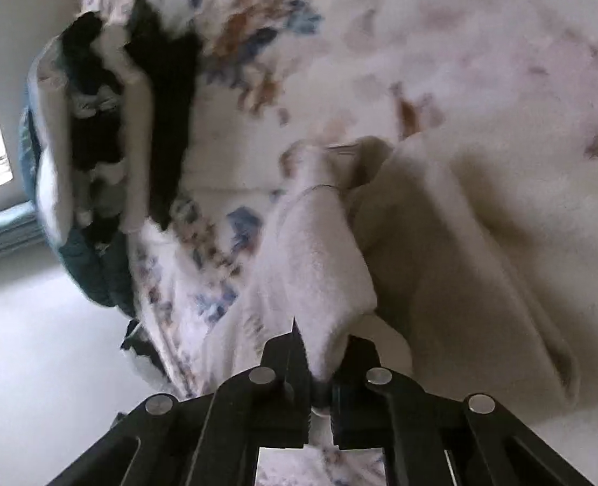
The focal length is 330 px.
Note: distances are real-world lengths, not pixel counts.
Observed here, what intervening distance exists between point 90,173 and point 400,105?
0.34 metres

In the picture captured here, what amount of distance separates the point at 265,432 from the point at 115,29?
1.614 ft

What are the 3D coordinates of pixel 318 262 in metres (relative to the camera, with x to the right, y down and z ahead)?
(0.006, 0.006, 0.100)

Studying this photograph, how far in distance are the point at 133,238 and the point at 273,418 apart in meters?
0.73

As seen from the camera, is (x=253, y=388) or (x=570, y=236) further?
(x=570, y=236)

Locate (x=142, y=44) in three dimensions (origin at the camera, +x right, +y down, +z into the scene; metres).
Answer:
(-0.174, -0.211, 0.284)

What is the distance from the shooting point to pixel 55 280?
1930 millimetres

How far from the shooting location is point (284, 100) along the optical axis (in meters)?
0.23

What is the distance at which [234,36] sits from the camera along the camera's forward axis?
0.24 metres

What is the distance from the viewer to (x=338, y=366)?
0.09 metres

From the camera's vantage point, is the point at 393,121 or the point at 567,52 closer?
the point at 567,52

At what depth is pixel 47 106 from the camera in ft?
0.77

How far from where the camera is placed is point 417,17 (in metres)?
0.13

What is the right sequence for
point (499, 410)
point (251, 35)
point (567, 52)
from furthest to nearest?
point (251, 35) > point (567, 52) > point (499, 410)

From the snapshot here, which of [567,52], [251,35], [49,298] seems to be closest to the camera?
[567,52]

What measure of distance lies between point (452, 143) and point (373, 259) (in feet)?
0.23

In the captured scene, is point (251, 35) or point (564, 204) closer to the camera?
point (564, 204)

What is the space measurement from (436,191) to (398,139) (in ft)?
0.16

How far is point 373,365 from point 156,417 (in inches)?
2.36

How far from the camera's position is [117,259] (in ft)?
2.78

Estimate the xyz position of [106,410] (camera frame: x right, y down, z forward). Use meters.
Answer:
(-1.223, 1.069, 1.643)

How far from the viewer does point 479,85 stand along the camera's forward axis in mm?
124

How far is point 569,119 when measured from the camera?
96 millimetres
